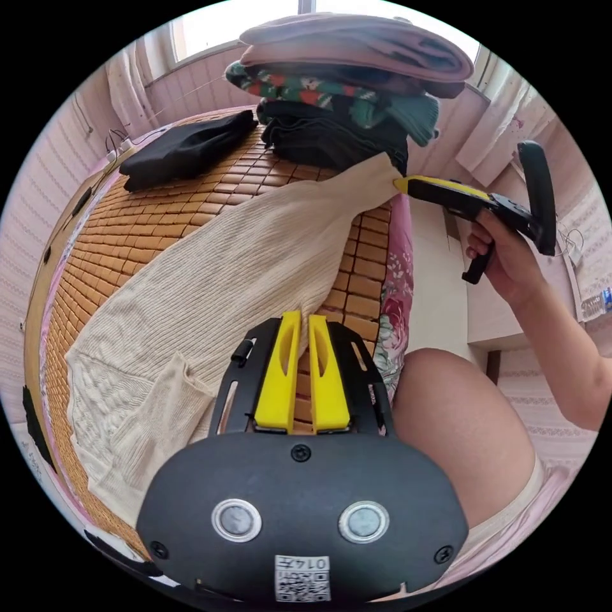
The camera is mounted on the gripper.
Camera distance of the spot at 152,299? Approximately 167 mm
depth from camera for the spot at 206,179 Approximately 237 mm
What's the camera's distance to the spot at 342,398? Approximately 68 mm
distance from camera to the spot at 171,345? Approximately 155 mm
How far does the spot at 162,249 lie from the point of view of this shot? Approximately 201 mm
